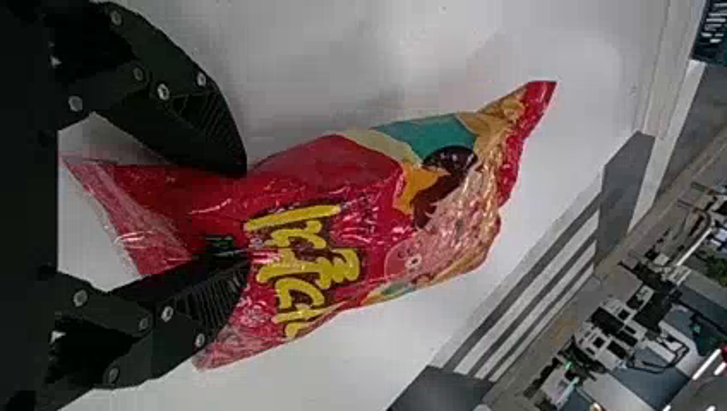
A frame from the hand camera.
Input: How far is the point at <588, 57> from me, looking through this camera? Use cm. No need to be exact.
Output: approx. 38 cm
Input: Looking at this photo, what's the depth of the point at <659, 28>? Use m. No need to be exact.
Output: approx. 0.42 m
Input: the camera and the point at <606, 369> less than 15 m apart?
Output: yes
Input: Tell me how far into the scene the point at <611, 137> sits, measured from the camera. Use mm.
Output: approx. 549 mm
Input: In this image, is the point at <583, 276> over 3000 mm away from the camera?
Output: yes
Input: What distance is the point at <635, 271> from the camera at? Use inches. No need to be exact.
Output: approx. 230 in
